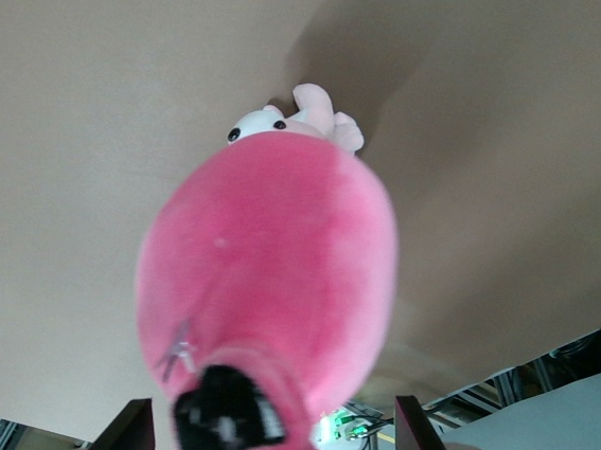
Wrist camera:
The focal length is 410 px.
<question>Measure the gap from the fingertips to the pink toy at (x=267, y=270). Reply in plain English.</question>
<answer>About 5.7 centimetres straight-line.</answer>
